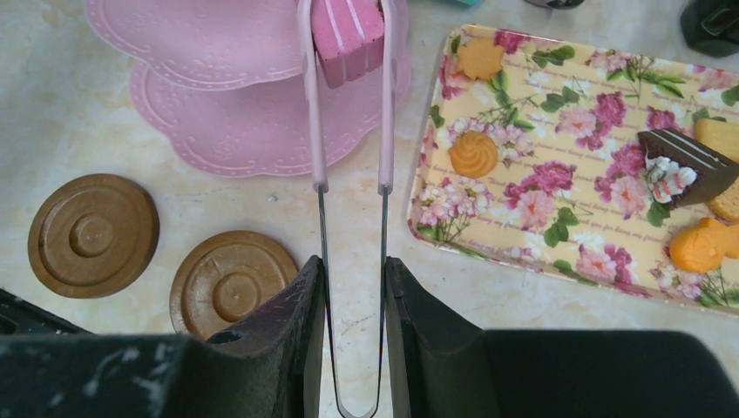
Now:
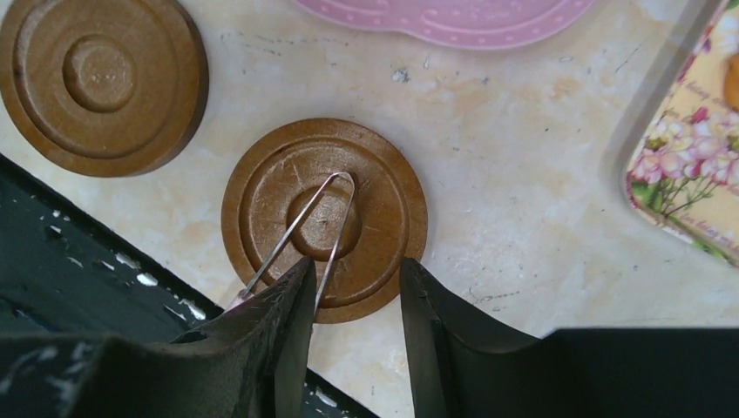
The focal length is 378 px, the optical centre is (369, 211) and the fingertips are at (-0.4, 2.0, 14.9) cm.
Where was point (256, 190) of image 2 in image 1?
[191, 282]
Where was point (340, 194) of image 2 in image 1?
[243, 275]
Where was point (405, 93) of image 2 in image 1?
[277, 207]
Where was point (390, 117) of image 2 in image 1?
[270, 223]
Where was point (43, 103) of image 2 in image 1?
[55, 259]
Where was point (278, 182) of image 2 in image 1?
[204, 275]
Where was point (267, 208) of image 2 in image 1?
[199, 293]
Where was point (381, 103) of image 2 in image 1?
[263, 215]
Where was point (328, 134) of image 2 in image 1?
[232, 240]
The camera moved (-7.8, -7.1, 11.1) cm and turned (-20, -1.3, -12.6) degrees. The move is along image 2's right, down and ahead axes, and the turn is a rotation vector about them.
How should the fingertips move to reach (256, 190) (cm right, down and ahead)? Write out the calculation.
Same point in image 1: (191, 282)
Lens distortion: small
Without the rotation = (191, 282) rotated by (20, 1.3, 12.6) degrees = (202, 110)
Disparity in y = 110 - 190 = -80 px
Pixels from centre = 110 - 211 = -101 px
Depth = (focal length * move down - pixels from centre * move ahead) / disparity = (378 * (-7.1) - (-101) * 11.1) / (-80) = (-2683.8 - (-1121.1)) / (-80) = -1562.7 / (-80) = 19.5 cm
Right of the camera = (x - centre x) * depth / focal length = (256 - 369) * 19.5 / 378 = -5.8 cm
Down from the camera = (y - centre y) * depth / focal length = (190 - 211) * 19.5 / 378 = -1.1 cm
Offset = (right, down, depth) - fingertips = (-5.8, -1.1, 19.5) - (-0.4, 2.0, 14.9) = (-5.4, -3.1, 4.6) cm
Between the fingers? no
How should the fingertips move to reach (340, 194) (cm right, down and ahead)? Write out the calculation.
Same point in image 1: (243, 275)
Lens distortion: small
Without the rotation = (243, 275) rotated by (20, 1.3, 12.6) degrees = (254, 114)
Disparity in x = 254 - 340 = -86 px
Pixels from centre = 254 - 369 = -115 px
Depth = (focal length * move right - pixels from centre * move ahead) / disparity = (378 * (-7.8) - (-115) * 11.1) / (-86) = (-2948.4 - (-1276.5)) / (-86) = -1671.9 / (-86) = 19.4 cm
Right of the camera = (x - centre x) * depth / focal length = (340 - 369) * 19.4 / 378 = -1.5 cm
Down from the camera = (y - centre y) * depth / focal length = (194 - 211) * 19.4 / 378 = -0.9 cm
Offset = (right, down, depth) - fingertips = (-1.5, -0.9, 19.4) - (-0.4, 2.0, 14.9) = (-1.1, -2.9, 4.5) cm
Between the fingers? no
